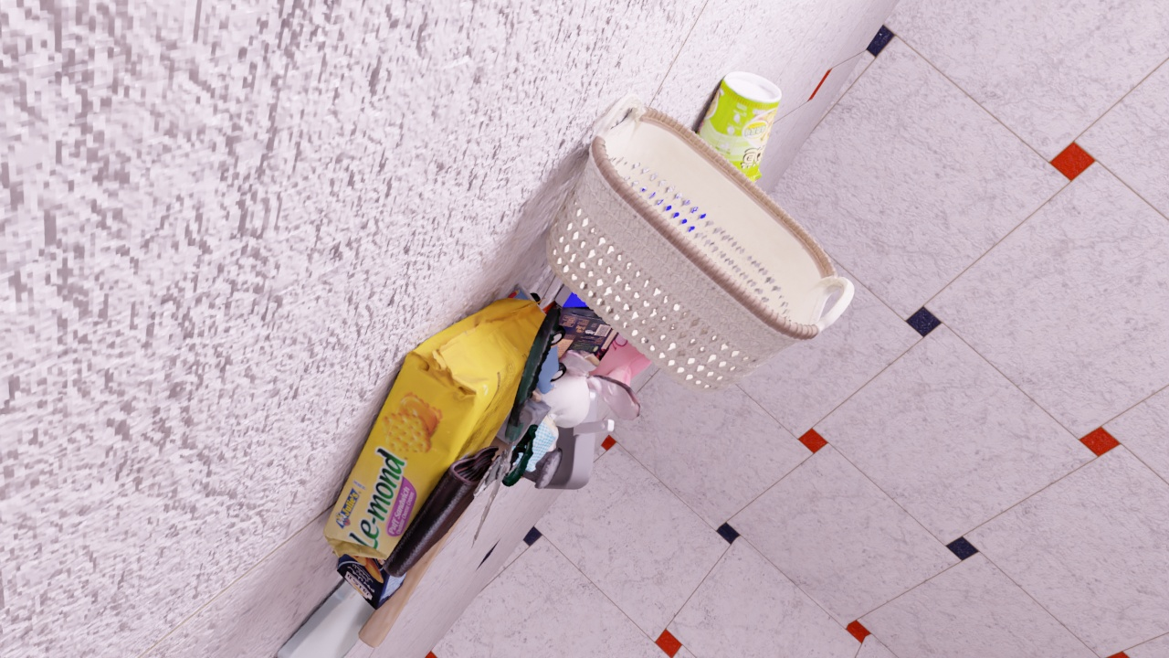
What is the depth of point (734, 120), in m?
0.95
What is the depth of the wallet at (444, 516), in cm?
69.5
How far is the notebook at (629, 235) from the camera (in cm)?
100.0
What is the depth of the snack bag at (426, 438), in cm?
71.9
